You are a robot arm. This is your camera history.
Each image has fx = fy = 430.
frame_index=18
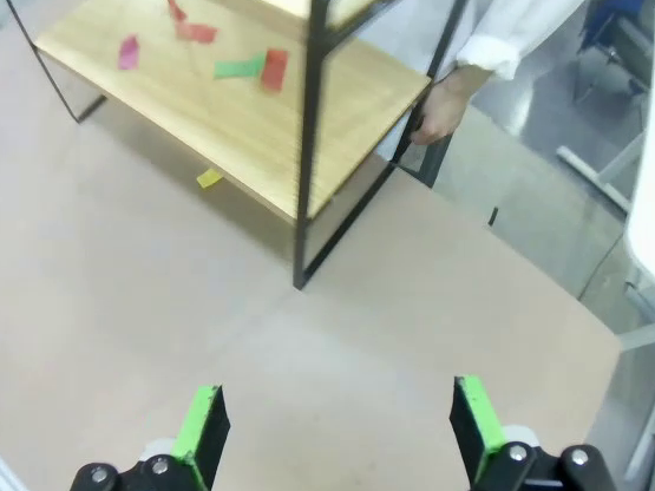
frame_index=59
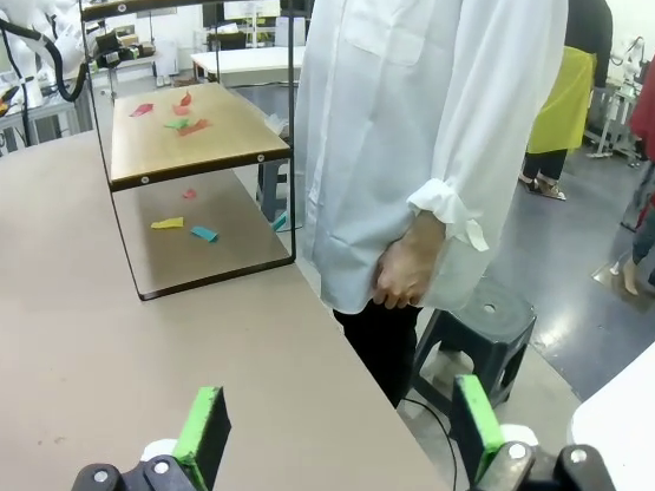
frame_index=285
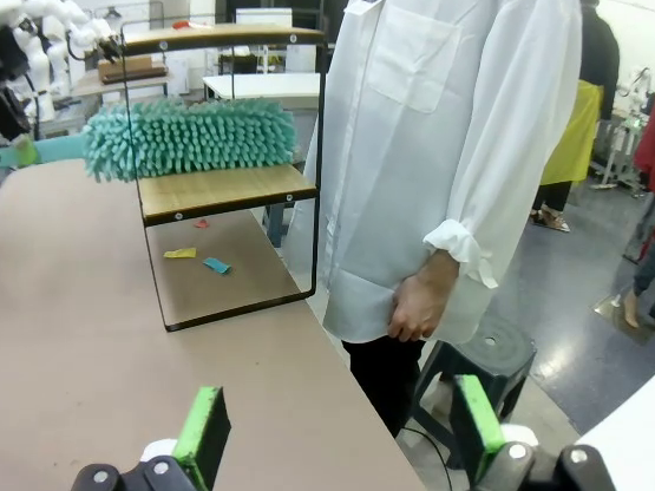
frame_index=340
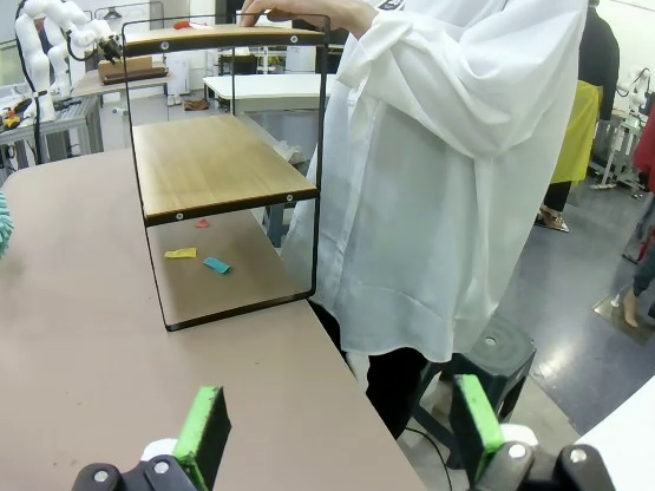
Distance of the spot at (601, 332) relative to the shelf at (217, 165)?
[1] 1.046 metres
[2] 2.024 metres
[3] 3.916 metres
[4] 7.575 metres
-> [2]
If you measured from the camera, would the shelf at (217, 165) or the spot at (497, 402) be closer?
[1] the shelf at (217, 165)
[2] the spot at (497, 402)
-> [1]
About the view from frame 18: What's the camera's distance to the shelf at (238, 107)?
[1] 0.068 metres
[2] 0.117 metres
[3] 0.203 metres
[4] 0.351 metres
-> [4]
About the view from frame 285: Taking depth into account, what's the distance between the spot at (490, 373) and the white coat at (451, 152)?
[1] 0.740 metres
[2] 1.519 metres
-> [1]
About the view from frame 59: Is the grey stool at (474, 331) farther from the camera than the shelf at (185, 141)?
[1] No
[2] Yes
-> [2]
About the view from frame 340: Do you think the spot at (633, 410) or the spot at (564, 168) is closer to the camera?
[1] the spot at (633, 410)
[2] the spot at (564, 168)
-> [1]
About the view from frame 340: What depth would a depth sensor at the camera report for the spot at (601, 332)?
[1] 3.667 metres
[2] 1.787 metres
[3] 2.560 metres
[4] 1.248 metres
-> [2]
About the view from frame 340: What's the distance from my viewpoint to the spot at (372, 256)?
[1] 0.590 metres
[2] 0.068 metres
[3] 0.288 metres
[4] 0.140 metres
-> [1]
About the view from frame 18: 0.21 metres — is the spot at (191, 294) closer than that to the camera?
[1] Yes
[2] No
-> [2]
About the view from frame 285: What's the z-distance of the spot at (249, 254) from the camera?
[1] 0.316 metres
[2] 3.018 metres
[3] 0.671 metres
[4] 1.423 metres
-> [3]
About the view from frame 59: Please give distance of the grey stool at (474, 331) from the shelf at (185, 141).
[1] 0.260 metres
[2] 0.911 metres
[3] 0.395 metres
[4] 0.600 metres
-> [2]
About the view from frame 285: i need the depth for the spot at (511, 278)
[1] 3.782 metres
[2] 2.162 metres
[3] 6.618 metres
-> [2]
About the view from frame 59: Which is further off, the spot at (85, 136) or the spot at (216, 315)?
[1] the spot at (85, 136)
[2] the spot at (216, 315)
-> [1]
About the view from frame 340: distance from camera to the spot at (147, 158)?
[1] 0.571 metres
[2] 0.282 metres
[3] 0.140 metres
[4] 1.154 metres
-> [1]
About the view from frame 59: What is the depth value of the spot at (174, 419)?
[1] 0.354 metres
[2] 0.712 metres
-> [1]
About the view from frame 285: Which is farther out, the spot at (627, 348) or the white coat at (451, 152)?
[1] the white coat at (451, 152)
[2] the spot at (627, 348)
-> [2]
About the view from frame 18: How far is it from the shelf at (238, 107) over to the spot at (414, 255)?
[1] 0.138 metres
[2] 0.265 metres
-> [2]
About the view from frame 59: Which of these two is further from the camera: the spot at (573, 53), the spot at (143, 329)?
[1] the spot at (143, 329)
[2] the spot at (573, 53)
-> [2]
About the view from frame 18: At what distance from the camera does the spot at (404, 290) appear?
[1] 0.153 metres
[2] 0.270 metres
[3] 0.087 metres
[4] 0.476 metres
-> [4]
